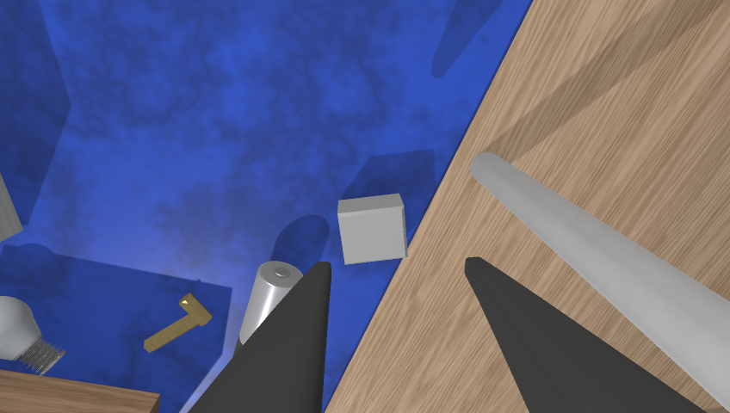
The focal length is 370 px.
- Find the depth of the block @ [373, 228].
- 15cm.
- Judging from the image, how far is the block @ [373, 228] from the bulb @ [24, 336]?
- 17cm.
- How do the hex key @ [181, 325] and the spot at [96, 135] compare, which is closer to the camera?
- The spot at [96, 135].
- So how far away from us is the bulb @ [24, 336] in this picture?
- 17cm.
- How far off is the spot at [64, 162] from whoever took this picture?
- 16cm.
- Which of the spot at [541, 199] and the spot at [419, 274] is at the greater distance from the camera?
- The spot at [419, 274].
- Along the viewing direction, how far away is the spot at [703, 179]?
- 115cm.
